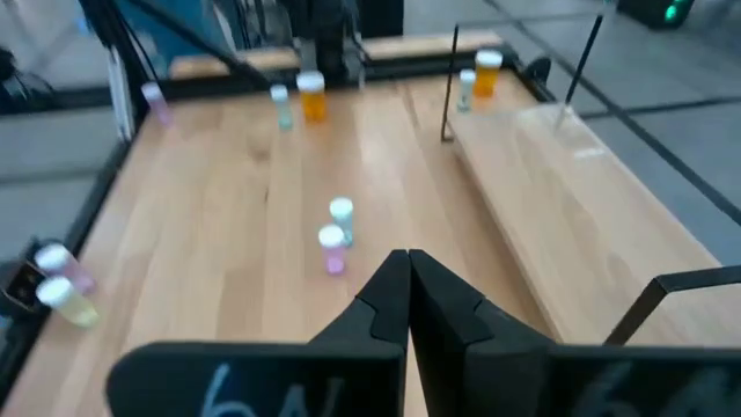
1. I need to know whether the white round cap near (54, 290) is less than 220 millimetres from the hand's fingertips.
no
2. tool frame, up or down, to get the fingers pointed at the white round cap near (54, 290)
down
